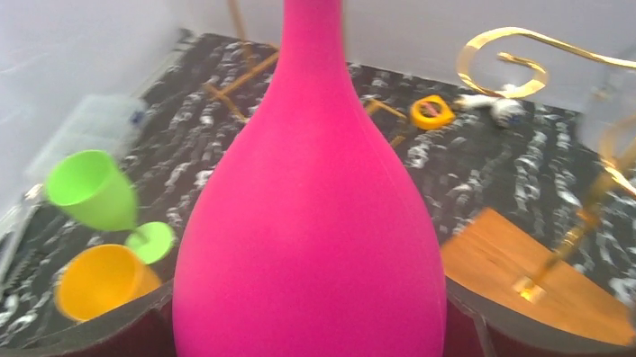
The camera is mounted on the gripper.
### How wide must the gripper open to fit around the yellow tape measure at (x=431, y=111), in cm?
Approximately 6.3 cm

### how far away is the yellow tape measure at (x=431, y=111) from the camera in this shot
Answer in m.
Approximately 0.635 m

